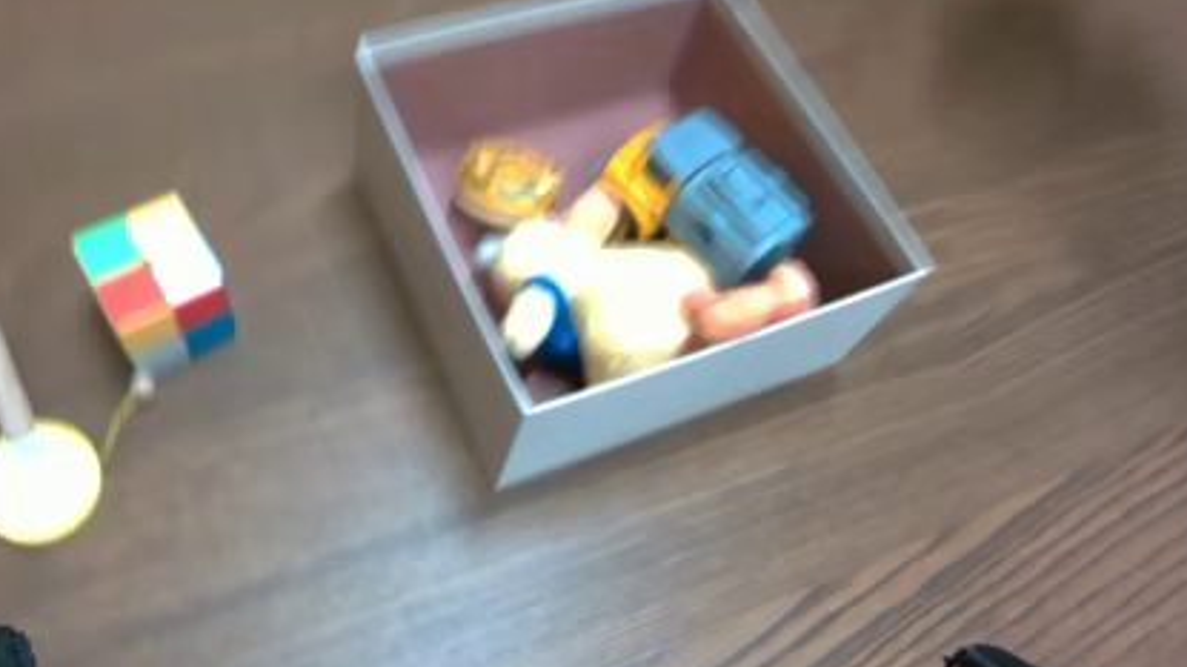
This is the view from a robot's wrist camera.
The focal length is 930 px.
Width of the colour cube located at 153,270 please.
2.0 inches
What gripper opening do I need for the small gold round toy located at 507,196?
1.9 inches
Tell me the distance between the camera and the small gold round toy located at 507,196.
17.5 inches
